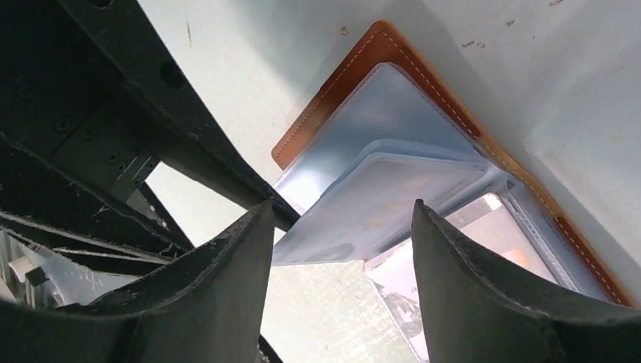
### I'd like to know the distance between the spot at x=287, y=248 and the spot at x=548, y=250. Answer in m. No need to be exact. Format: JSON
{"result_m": 0.10}

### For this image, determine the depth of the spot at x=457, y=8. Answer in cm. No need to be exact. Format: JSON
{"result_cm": 15}

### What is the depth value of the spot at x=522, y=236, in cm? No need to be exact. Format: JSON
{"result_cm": 15}

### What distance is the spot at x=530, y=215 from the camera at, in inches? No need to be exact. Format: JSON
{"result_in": 6}

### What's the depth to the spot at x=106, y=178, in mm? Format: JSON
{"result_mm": 178}

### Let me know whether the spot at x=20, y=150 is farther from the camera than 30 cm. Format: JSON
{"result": false}

